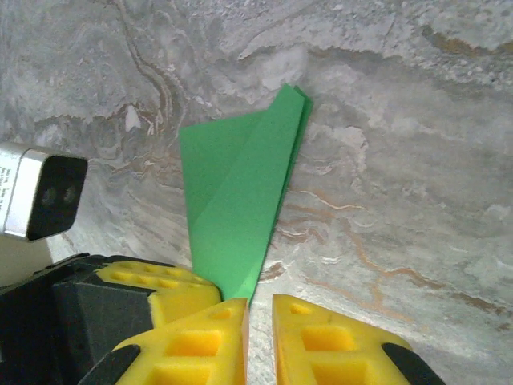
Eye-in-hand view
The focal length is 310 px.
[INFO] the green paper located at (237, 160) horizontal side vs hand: left
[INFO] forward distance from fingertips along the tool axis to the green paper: 3.0 inches
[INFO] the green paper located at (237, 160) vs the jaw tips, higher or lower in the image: higher
